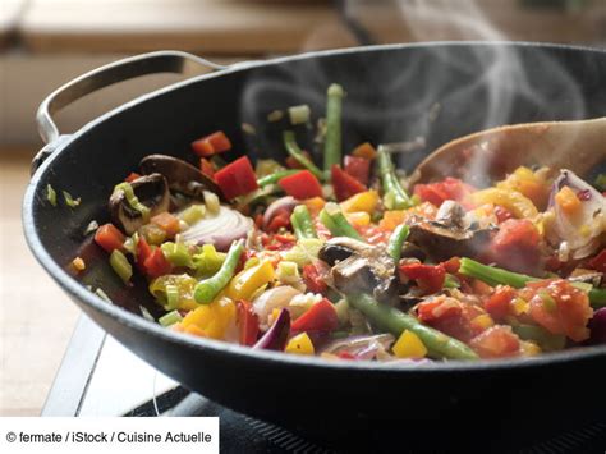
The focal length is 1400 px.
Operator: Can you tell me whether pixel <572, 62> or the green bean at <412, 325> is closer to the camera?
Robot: green bean at <412, 325>
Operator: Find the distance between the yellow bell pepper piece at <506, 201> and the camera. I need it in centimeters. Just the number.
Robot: 67.2
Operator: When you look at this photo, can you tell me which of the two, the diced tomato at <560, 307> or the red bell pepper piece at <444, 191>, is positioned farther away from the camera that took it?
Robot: red bell pepper piece
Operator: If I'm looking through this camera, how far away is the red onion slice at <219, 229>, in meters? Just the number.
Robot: 0.675
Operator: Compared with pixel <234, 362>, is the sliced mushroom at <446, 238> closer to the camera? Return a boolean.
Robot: false
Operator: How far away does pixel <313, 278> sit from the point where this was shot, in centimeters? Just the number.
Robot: 61.1
